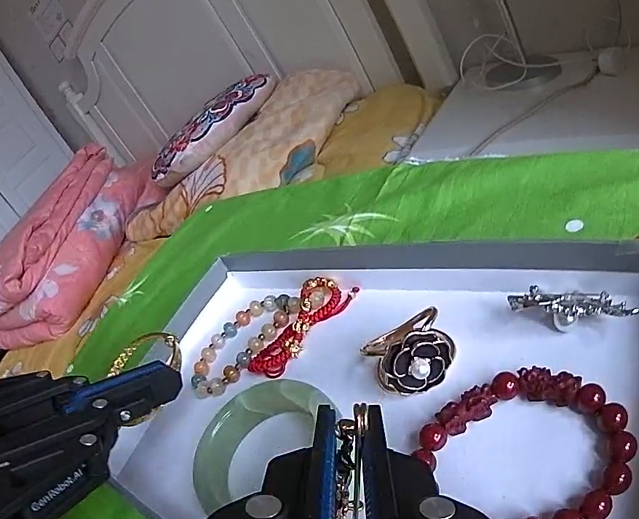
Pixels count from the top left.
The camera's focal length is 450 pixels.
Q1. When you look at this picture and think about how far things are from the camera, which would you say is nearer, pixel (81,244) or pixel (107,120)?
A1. pixel (81,244)

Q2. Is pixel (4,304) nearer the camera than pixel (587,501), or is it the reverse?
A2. pixel (587,501)

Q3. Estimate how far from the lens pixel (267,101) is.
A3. 99.5 cm

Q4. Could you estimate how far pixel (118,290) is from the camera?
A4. 96.6 cm

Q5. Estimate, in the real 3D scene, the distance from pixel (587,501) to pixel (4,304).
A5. 126.8 cm

